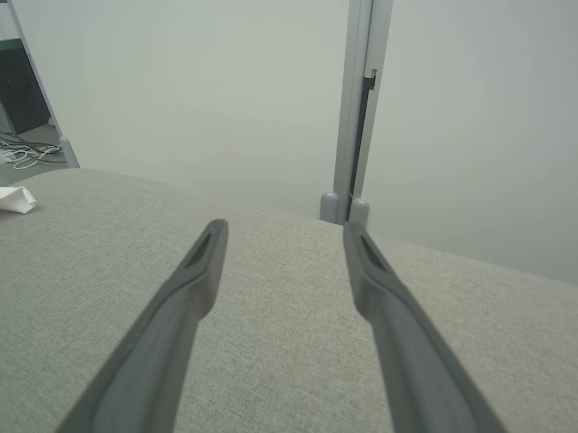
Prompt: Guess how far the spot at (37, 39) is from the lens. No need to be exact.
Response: 81 cm.

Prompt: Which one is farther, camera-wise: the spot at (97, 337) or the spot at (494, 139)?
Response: The spot at (494, 139).

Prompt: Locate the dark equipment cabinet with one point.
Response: (7, 90)

